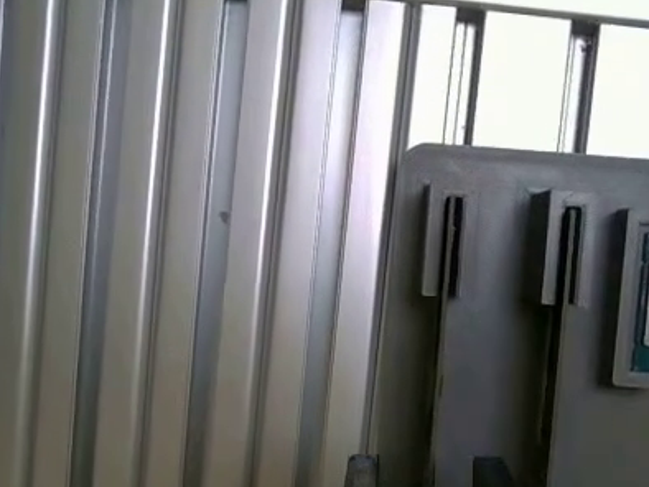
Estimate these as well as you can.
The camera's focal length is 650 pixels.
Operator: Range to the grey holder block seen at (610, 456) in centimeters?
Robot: 20.8
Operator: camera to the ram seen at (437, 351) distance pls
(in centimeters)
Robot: 21.3
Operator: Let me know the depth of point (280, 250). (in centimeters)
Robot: 22.8
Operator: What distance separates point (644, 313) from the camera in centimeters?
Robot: 19.8
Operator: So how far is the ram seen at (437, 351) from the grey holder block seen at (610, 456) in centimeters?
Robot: 7.0
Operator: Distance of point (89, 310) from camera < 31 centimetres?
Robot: yes
